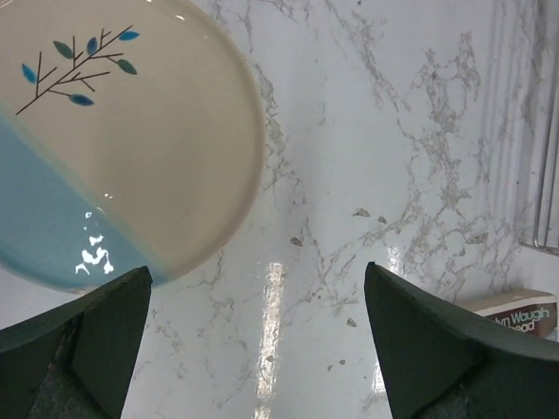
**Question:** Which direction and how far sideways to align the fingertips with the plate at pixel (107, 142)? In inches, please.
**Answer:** 3.9 inches to the left.

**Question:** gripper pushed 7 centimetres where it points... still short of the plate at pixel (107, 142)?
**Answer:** yes

